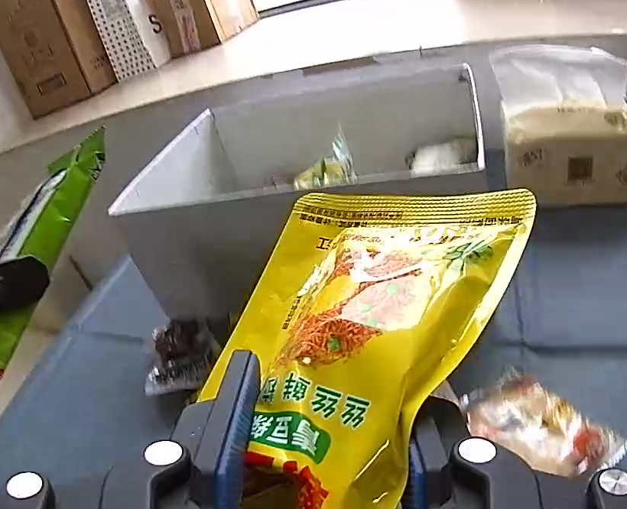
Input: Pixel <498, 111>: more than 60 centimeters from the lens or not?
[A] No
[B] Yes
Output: A
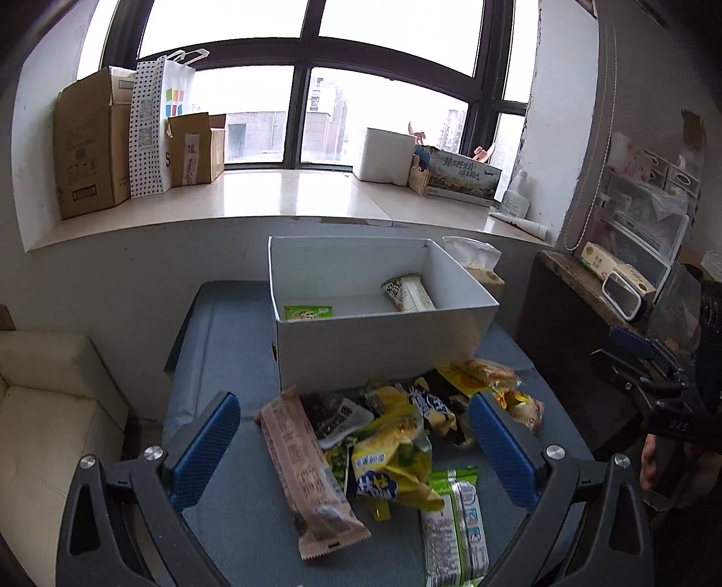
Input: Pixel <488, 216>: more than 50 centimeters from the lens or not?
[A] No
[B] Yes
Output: B
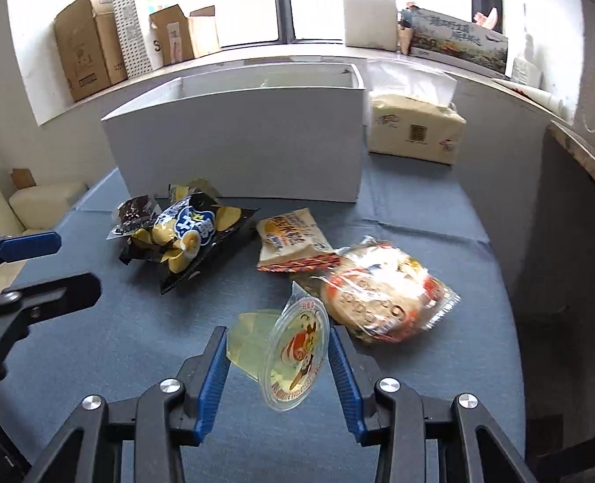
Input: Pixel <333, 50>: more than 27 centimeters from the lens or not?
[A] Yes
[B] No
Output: A
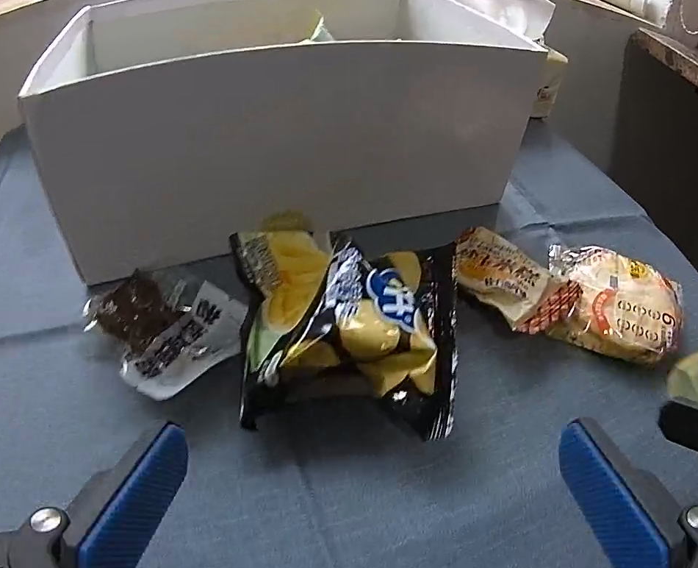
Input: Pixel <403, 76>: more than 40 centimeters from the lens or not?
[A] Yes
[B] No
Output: B
